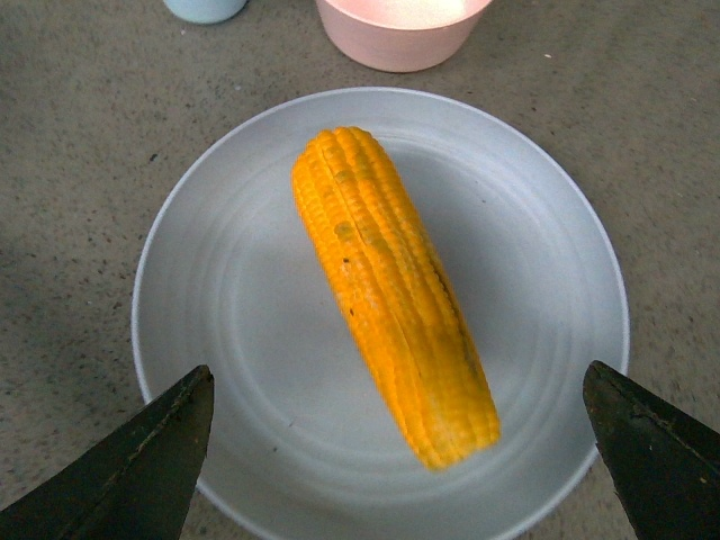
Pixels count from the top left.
the corn maximum length: 5.8 in
the corn grip opening: 1.8 in
distance from camera to the plate: 8.5 in
